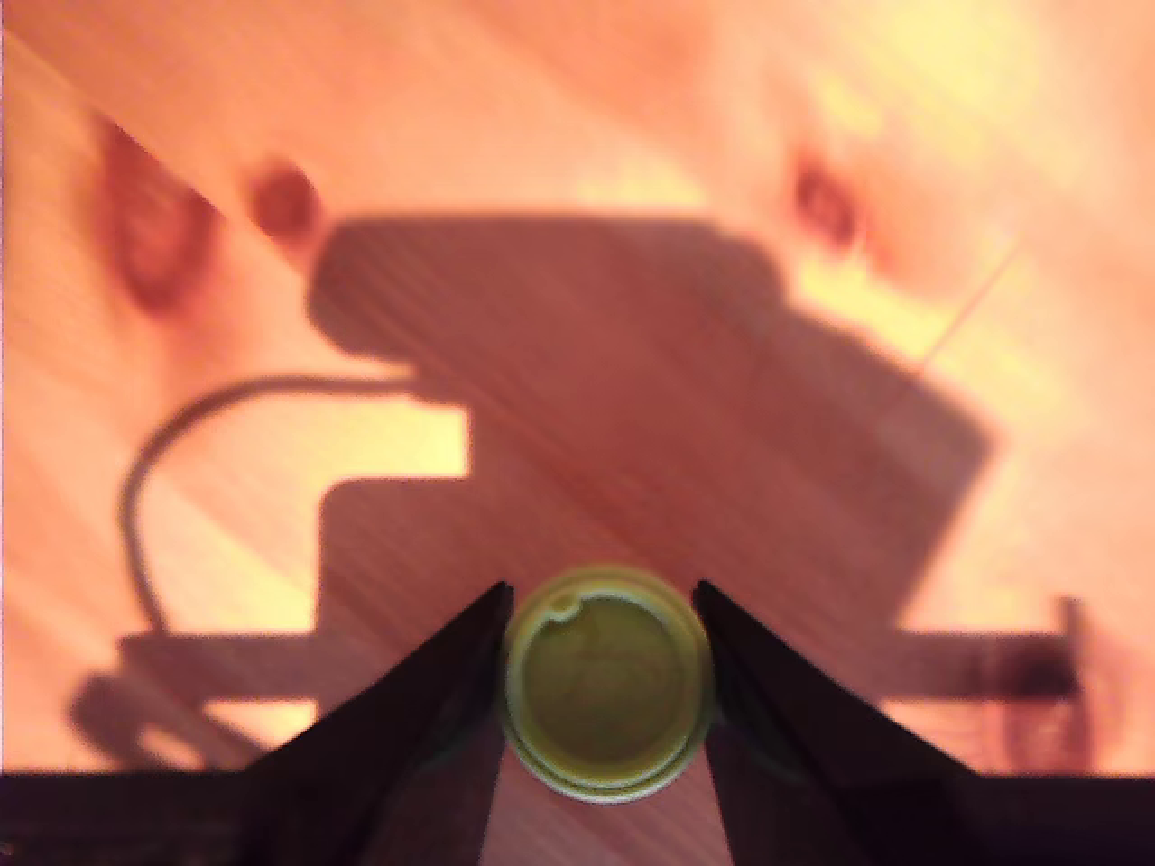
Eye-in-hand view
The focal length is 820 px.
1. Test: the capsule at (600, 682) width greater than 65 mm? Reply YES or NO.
NO
